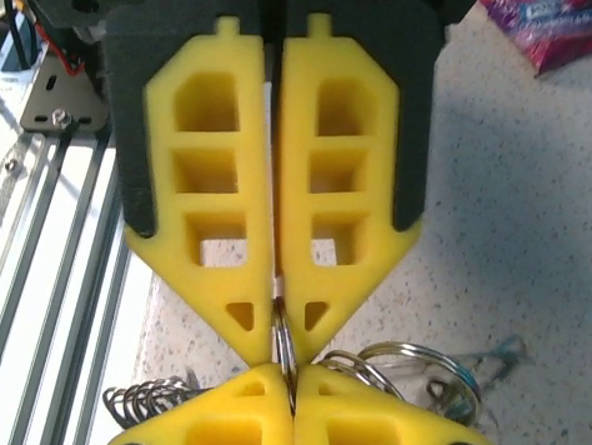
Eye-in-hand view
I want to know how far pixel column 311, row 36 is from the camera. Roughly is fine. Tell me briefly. 83 millimetres, roughly.
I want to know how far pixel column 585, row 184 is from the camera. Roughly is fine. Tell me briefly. 347 millimetres, roughly.
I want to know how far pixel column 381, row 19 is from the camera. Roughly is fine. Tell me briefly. 84 millimetres, roughly.
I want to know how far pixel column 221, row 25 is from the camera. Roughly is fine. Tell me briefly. 82 millimetres, roughly.
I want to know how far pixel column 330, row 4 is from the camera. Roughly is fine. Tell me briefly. 82 millimetres, roughly.
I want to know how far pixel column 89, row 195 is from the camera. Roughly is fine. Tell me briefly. 350 millimetres, roughly.
